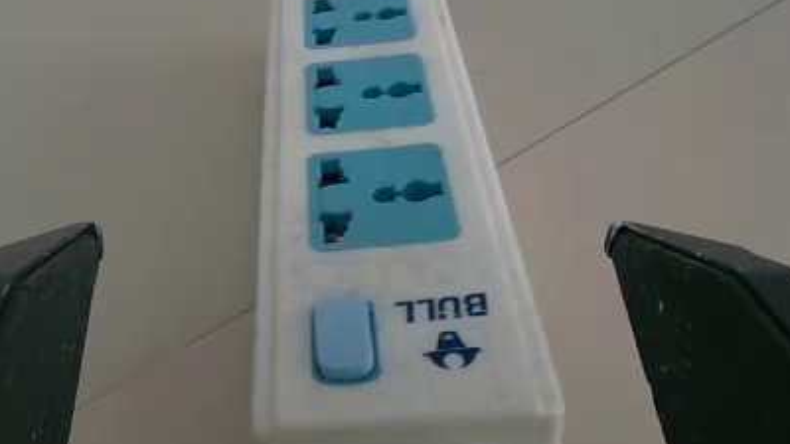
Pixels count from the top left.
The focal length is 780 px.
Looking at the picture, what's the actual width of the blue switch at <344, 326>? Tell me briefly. The blue switch at <344, 326>: about 1.1 cm.
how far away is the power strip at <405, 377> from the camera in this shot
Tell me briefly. The power strip at <405, 377> sits about 13.0 cm away.
